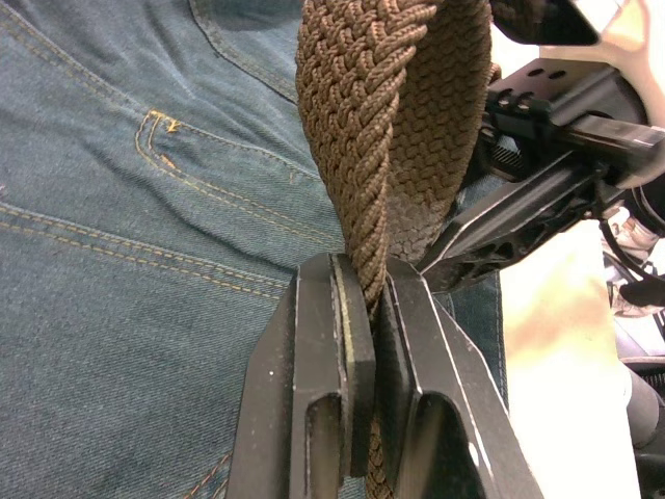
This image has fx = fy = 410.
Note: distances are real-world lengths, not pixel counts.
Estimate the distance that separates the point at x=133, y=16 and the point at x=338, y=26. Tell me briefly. Estimated: 251 mm.
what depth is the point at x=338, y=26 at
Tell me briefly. Looks like 78 mm.
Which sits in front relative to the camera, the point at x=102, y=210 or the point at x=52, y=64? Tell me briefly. Looks like the point at x=102, y=210.
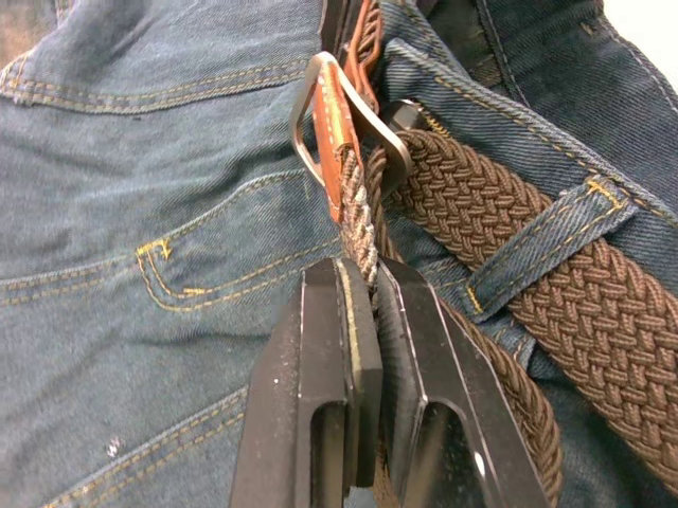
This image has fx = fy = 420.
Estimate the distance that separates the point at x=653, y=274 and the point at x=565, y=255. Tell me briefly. Estimated: 20 mm.
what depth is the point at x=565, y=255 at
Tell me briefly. Looks like 98 mm.
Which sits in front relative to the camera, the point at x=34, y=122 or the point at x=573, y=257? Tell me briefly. Looks like the point at x=573, y=257.
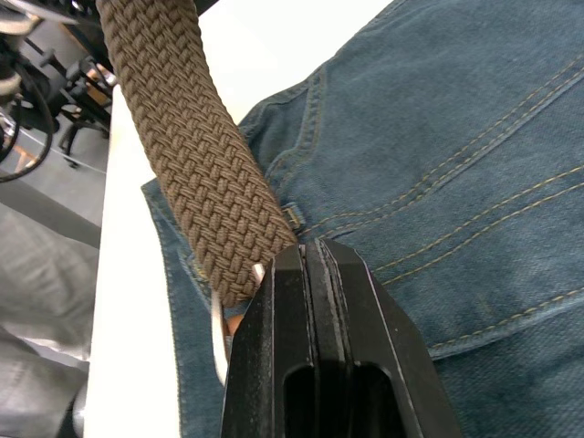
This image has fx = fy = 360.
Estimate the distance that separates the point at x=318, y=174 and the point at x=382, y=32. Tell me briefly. Estimated: 101 mm.
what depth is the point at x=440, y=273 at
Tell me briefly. Looks like 106 mm.
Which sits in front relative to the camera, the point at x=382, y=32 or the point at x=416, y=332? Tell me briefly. Looks like the point at x=416, y=332.
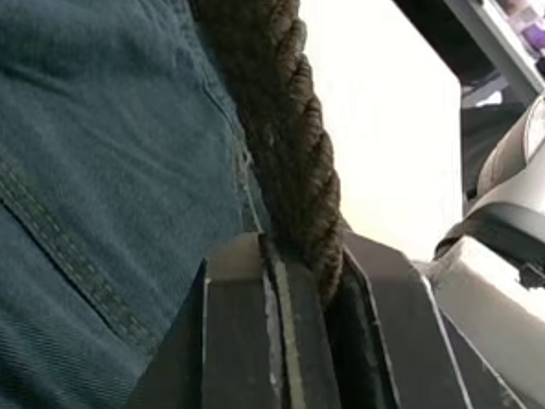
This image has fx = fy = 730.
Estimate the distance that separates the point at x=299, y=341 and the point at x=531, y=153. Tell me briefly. Estimated: 152 mm.
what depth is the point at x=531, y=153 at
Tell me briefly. Looks like 201 mm.
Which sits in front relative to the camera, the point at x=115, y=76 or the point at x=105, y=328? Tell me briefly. Looks like the point at x=105, y=328.
